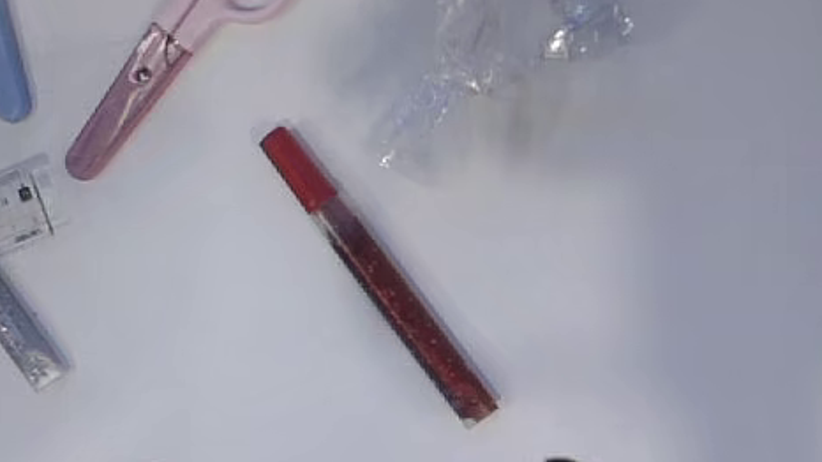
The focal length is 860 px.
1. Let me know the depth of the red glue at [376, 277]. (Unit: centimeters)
about 31.6 centimeters
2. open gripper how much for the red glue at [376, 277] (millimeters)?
about 16 millimeters
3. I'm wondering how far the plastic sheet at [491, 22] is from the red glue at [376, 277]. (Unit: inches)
about 3.8 inches
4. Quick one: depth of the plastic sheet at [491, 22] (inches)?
about 11.8 inches
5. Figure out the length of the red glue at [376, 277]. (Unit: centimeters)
about 13.1 centimeters
